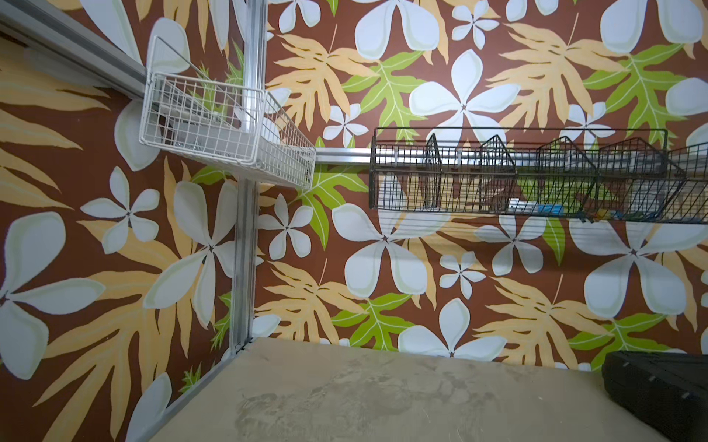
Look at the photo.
Input: In terms of depth, which comes first from the camera: the spot at (610,71) or the spot at (371,418)?
Output: spot at (371,418)
Input: Going by depth from the camera, is the spot at (415,374) the nearer one relative to the spot at (134,34)?
Output: no
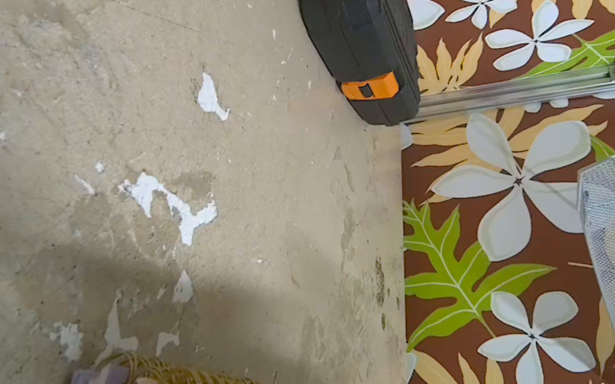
Input: In terms of depth, which comes first from the camera: the spot at (340,221) or the spot at (182,99)?
Output: spot at (182,99)
Input: Going by depth from the camera, is the spot at (350,254) the nearer one relative to the spot at (604,264)?
Output: yes
